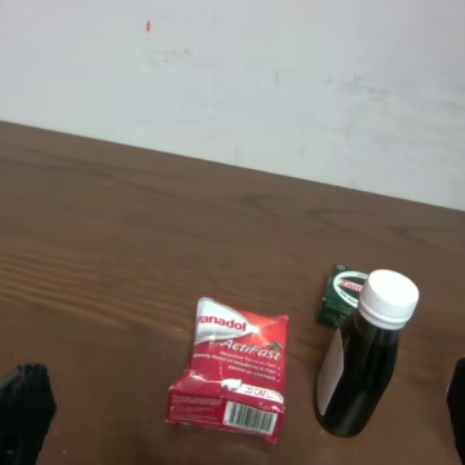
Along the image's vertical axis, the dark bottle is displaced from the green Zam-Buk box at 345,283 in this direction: down.
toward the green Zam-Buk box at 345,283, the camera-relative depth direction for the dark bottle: farther
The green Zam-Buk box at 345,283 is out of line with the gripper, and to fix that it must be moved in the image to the left.
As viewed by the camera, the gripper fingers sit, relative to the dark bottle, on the left.
